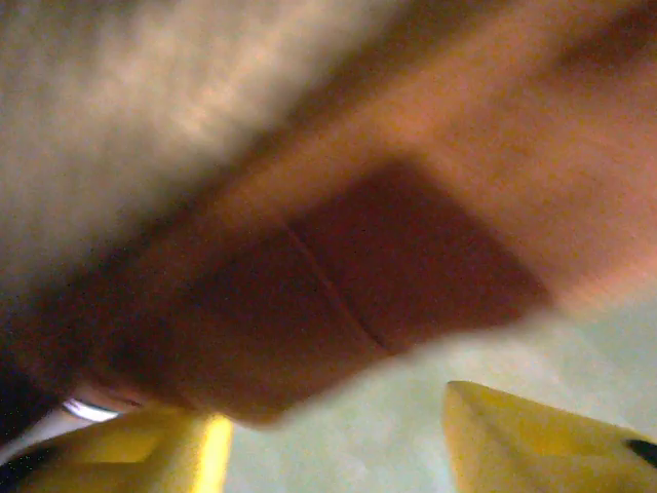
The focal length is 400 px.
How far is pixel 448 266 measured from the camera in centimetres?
7.1

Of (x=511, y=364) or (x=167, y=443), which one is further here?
(x=511, y=364)

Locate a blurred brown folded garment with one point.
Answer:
[340, 277]

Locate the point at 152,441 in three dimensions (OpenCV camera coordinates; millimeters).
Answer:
(-31, 33, 68)

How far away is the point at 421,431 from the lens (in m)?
0.113

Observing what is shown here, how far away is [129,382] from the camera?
0.263 ft

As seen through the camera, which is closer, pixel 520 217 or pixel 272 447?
pixel 520 217

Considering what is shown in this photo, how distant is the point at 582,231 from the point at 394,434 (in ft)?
0.260

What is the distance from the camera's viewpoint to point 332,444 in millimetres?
123

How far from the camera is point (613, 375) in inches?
3.75

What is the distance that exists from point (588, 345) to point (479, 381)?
0.028 metres

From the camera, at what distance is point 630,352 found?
9.3 cm

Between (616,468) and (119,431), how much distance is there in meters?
0.080

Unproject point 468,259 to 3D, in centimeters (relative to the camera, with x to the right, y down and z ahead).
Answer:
(2.4, 0.2, 7.1)

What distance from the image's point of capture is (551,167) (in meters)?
0.066

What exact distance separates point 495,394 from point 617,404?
0.126ft

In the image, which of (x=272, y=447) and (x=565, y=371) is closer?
(x=565, y=371)

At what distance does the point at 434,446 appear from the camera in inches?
4.41
